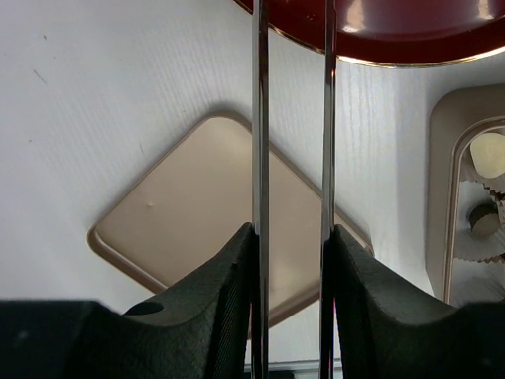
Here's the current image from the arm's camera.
Input: Does the red round plate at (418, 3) lie closer than 9.6 cm to the tips of the claw?
Output: Nope
